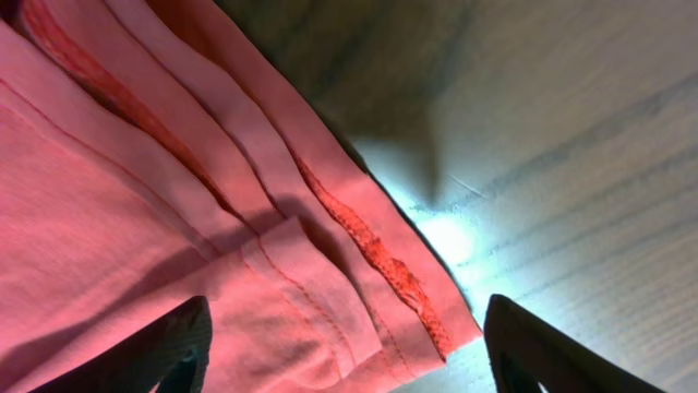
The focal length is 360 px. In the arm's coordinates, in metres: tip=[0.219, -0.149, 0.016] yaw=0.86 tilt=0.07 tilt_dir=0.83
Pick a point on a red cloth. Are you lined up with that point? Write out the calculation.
Red cloth: pixel (180, 197)
Going straight down, the gripper lands at: (340, 263)
Error right in the image: about -0.049 m
Error up in the image: about 0.025 m
Image right, in the arm's axes = (cos(yaw), sin(yaw)) = (cos(0.86), sin(0.86)) = (0.652, 0.758)
Image up, in the arm's axes = (-sin(yaw), cos(yaw)) = (-0.758, 0.652)
Move = error right * image right + error up * image up = -0.049 * (0.652, 0.758) + 0.025 * (-0.758, 0.652) = (-0.051, -0.021) m
Target = tip + move = (0.219, -0.149) + (-0.051, -0.021) = (0.168, -0.170) m
Distance to move = sqrt((-0.051)^2 + (-0.021)^2) = 0.055 m
Lined up (within 0.02 m)? 0.055 >= 0.02, so no
